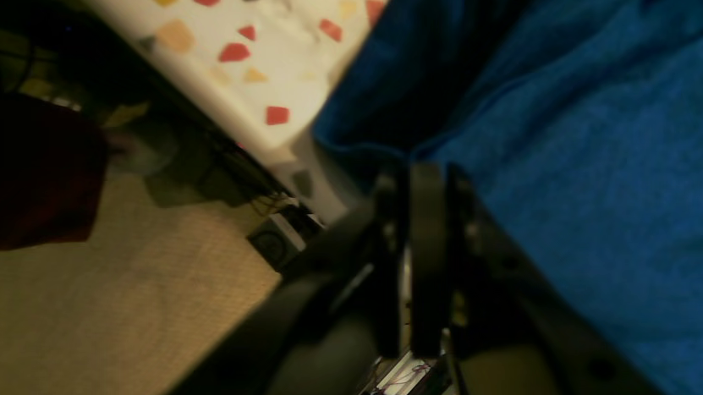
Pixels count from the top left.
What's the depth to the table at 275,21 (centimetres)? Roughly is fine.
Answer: 19 cm
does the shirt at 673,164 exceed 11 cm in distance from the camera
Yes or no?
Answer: Yes
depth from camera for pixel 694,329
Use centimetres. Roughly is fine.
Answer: 15 cm
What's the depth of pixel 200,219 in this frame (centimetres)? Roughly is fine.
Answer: 99 cm
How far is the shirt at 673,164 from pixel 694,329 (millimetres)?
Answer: 63 mm
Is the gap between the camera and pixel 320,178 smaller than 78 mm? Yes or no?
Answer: No
